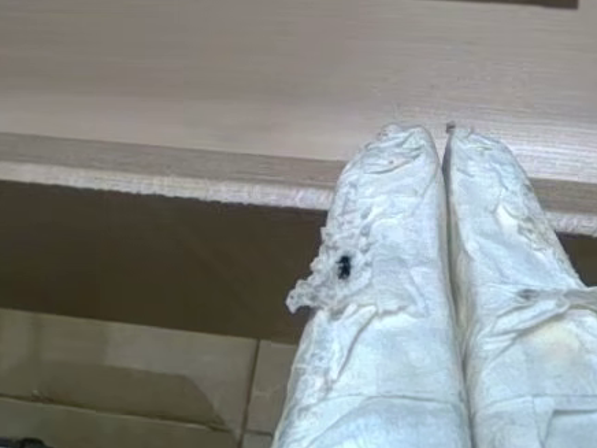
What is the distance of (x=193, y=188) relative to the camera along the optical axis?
247 millimetres

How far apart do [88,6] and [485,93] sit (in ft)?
0.73

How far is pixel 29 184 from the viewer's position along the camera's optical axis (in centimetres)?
24.9

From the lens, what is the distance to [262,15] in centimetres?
47.4

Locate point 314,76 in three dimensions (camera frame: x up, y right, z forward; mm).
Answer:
(77, 9, 459)

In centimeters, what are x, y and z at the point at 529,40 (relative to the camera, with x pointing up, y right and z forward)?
(9.4, 11.9, 44.5)

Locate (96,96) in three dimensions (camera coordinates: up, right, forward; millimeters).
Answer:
(67, -106, 477)

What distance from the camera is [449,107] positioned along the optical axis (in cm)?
44.3

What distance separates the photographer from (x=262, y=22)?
0.47 meters

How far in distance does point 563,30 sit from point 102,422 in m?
0.43

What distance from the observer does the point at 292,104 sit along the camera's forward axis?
1.498 feet

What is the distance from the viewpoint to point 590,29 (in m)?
0.44

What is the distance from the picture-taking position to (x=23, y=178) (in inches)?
9.77

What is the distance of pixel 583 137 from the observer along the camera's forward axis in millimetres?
425
